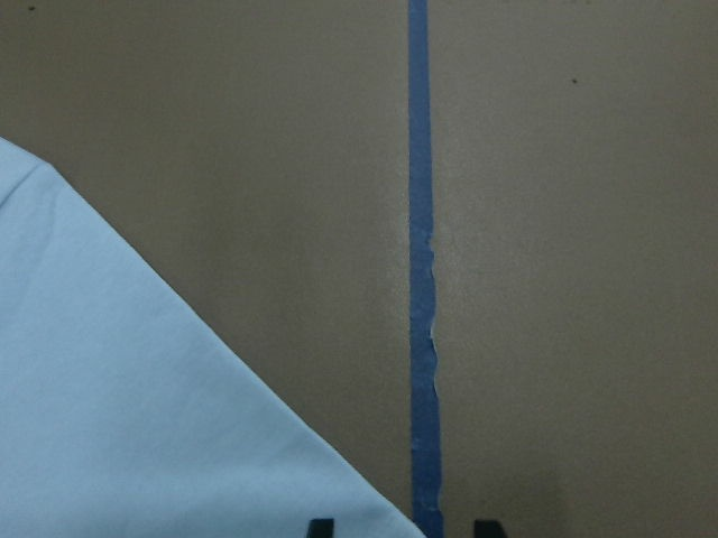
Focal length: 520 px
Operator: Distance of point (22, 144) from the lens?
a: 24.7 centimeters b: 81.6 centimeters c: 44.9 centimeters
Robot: a: 24.7 centimeters
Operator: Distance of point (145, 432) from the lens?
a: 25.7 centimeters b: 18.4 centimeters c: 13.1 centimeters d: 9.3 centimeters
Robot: b: 18.4 centimeters
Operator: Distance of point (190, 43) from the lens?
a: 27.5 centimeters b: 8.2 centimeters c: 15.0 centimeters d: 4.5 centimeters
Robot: a: 27.5 centimeters
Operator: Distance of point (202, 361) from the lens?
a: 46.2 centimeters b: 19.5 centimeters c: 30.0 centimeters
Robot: b: 19.5 centimeters
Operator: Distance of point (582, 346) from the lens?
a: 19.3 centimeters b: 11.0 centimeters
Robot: a: 19.3 centimeters
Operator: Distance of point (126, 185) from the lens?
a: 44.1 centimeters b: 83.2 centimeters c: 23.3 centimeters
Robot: c: 23.3 centimeters
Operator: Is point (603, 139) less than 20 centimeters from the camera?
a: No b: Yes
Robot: a: No
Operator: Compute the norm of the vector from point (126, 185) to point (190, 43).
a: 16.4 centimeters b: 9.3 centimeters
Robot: b: 9.3 centimeters
